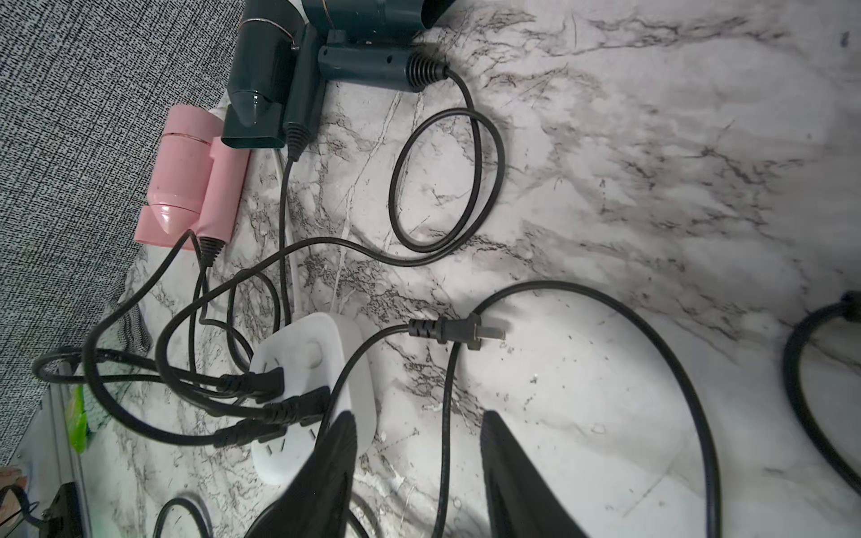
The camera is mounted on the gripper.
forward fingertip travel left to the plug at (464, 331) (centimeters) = 8.2
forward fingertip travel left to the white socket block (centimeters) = 10.2
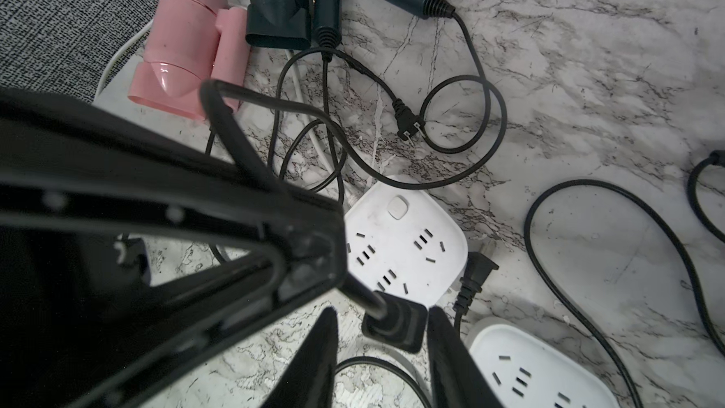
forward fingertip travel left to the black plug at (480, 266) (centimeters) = 9.9
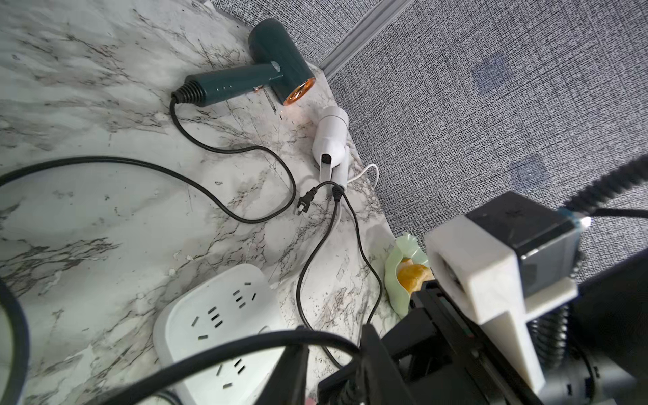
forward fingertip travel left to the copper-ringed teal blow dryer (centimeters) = 36.3
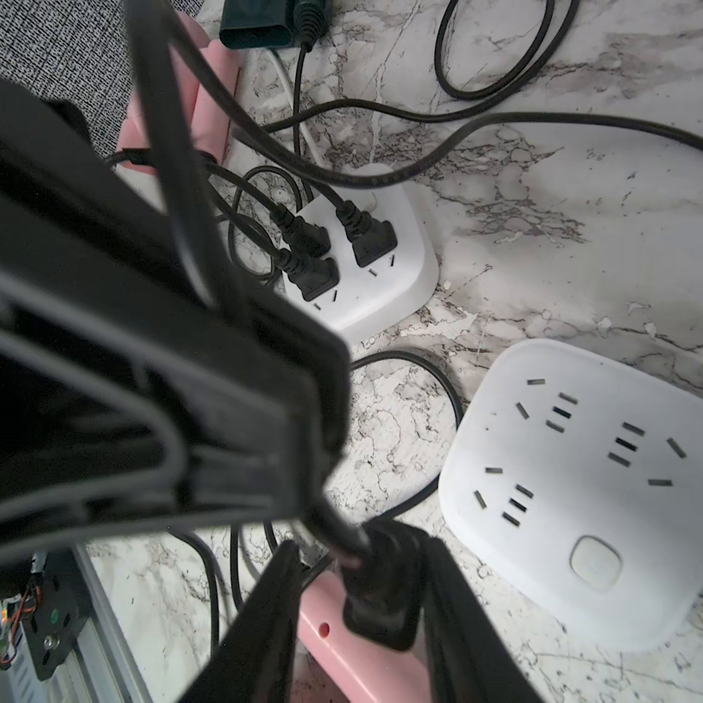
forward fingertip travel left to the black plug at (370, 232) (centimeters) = 16.1
